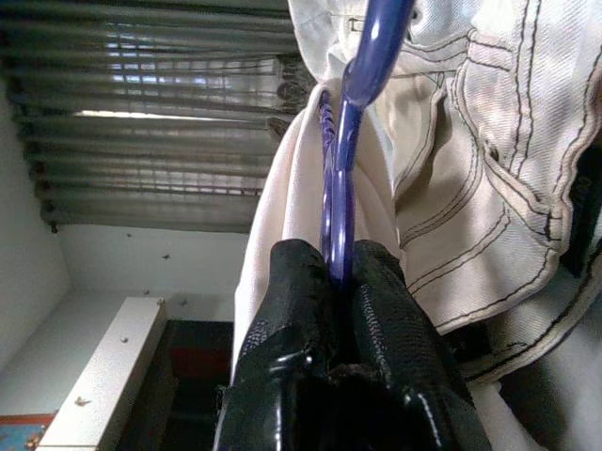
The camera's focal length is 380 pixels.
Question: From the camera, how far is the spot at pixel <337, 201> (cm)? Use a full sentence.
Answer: The spot at pixel <337, 201> lies at roughly 8.4 centimetres from the camera.

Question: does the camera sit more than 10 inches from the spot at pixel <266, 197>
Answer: No

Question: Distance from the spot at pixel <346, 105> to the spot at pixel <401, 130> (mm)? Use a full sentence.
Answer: Between the spot at pixel <401, 130> and the spot at pixel <346, 105>, the distance is 169 millimetres.

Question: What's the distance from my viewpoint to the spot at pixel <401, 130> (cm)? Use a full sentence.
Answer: The distance from the camera to the spot at pixel <401, 130> is 23.3 centimetres.

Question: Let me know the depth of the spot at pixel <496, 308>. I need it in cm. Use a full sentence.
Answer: From the lens, the spot at pixel <496, 308> is about 12.0 centimetres away.

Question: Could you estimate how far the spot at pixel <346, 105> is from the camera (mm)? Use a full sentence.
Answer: In camera coordinates, the spot at pixel <346, 105> has a depth of 75 millimetres.

